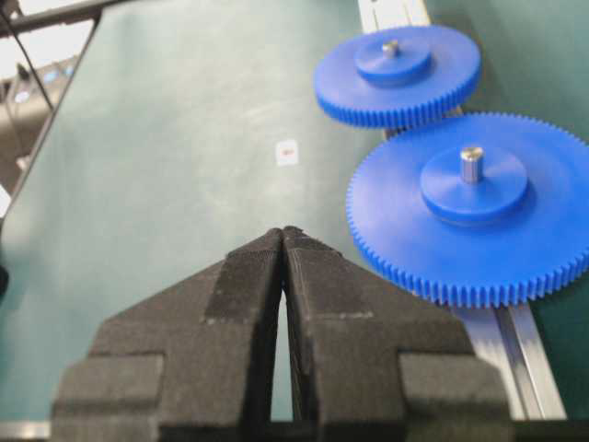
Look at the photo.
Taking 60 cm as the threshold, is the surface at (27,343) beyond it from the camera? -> no
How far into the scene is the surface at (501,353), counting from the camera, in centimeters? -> About 31.4 cm from the camera.
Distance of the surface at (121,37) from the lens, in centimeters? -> Roughly 76.3 cm.
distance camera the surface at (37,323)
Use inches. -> It's about 17.4 in away.
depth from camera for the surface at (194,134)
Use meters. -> Its depth is about 0.567 m.
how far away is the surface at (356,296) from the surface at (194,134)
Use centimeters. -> approx 49.3 cm
